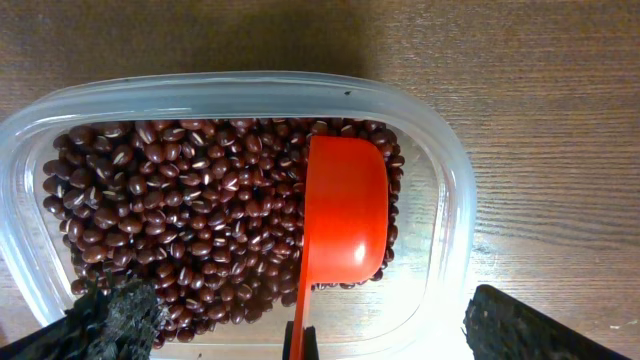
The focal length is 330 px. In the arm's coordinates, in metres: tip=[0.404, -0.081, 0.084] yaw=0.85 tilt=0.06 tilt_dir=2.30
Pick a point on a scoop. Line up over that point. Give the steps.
Scoop: pixel (347, 186)
Going straight down, the gripper lands at: (316, 260)
Offset right in the image ≈ 0.010 m
Offset up in the image ≈ 0.025 m
Image right, in the arm's axes = (cos(yaw), sin(yaw)) = (cos(0.85), sin(0.85)) = (0.660, 0.751)
Image up, in the arm's axes = (-sin(yaw), cos(yaw)) = (-0.751, 0.660)
Move = offset right · image right + offset up · image up = 0.010 · (0.660, 0.751) + 0.025 · (-0.751, 0.660) = (-0.012, 0.024) m
Target = tip + move = (0.404, -0.081) + (-0.012, 0.024) = (0.392, -0.057) m
Distance to move = √((-0.012)² + 0.024²) = 0.027 m
Lined up already (within 0.02 m)? 0.027 ≥ 0.02, so no
